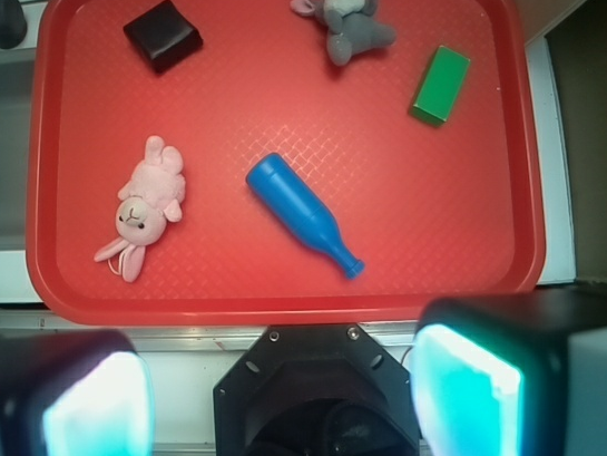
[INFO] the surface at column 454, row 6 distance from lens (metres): 0.32
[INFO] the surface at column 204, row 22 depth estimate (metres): 0.31
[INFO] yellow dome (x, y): No yellow dome visible.
